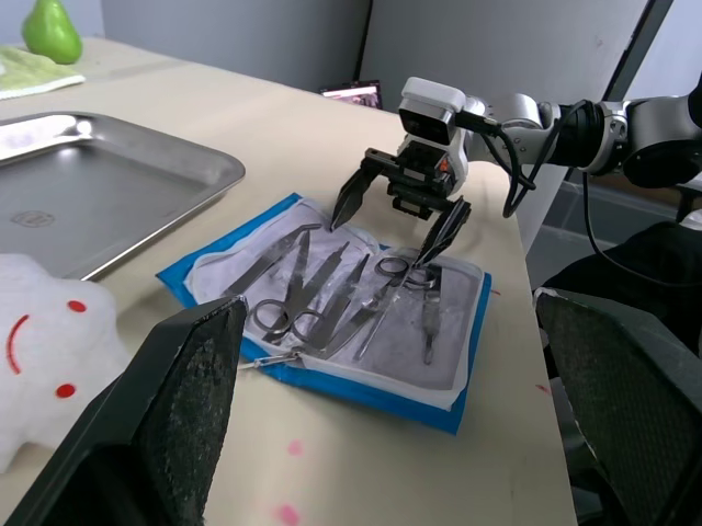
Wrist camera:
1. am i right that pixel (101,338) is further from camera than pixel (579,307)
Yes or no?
Yes
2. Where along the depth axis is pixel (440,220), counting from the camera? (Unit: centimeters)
35
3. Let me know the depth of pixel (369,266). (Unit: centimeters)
33
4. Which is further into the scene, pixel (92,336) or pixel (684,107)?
pixel (684,107)
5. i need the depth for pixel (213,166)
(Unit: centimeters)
41
